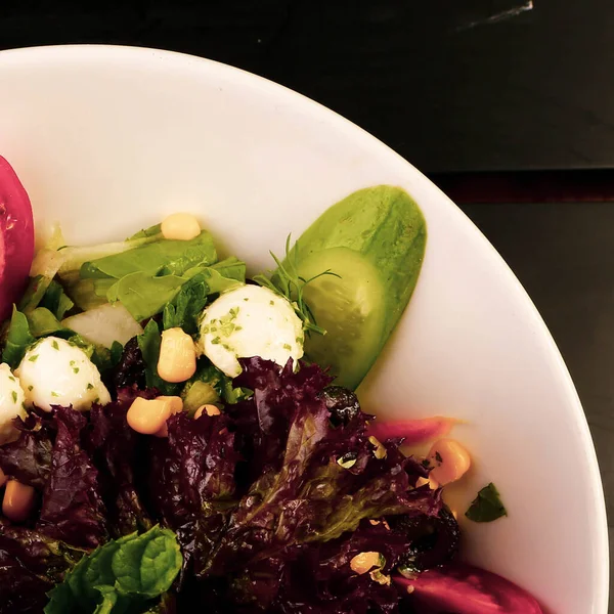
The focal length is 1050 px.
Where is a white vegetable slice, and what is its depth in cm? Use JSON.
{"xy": [104, 324], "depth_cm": 27.3}
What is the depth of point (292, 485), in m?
0.23
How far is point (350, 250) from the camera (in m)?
0.26
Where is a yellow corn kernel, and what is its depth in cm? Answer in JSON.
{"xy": [176, 356], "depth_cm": 25.5}
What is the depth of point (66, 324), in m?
0.27
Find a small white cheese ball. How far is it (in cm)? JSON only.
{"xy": [250, 329], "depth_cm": 25.3}
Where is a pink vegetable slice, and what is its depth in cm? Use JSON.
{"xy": [468, 591], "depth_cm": 24.9}
